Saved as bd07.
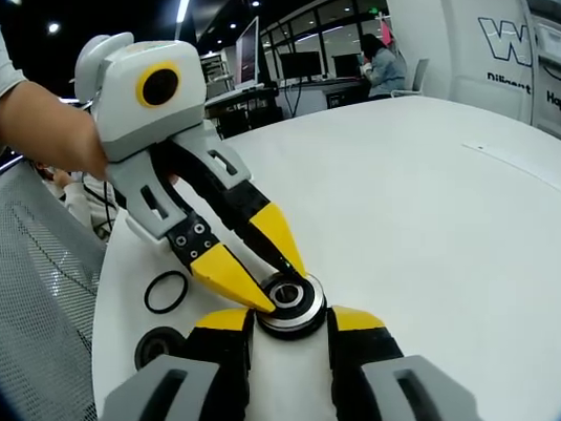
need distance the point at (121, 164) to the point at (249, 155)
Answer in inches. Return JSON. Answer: {"estimate_in": 11.8}
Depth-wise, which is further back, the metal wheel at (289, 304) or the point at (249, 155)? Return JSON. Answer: {"estimate": "point at (249, 155)"}
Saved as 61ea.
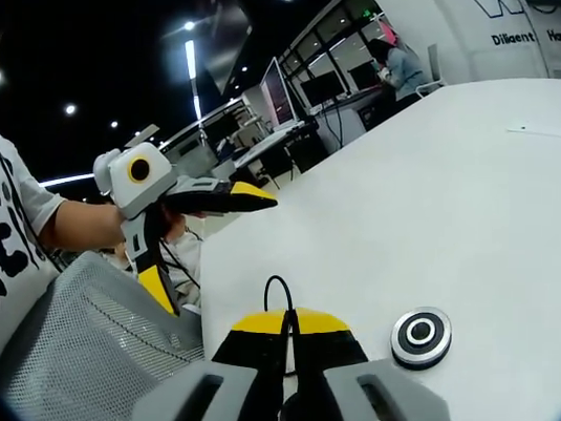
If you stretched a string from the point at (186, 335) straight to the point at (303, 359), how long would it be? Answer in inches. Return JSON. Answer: {"estimate_in": 9.8}
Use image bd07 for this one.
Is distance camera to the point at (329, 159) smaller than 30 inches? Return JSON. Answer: {"estimate": true}
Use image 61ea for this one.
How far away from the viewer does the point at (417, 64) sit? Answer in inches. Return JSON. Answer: {"estimate_in": 58.0}
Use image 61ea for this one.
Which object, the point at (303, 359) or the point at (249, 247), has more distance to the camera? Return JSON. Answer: {"estimate": "point at (249, 247)"}
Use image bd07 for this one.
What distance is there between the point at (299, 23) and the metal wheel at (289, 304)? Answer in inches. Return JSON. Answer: {"estimate_in": 190.7}
